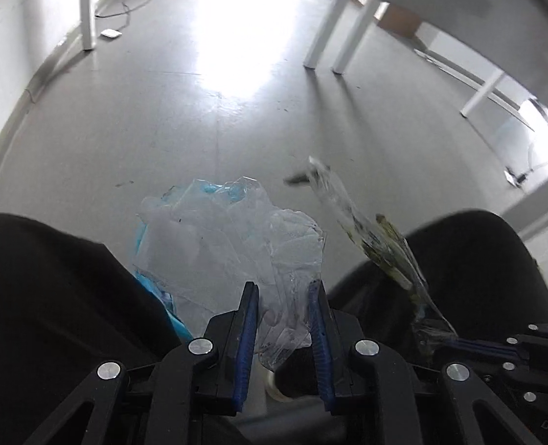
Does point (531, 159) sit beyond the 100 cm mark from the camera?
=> Yep.
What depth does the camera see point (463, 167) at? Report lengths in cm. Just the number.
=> 123.3
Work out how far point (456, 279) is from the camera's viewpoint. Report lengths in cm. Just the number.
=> 24.2
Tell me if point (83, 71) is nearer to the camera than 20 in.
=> Nope.
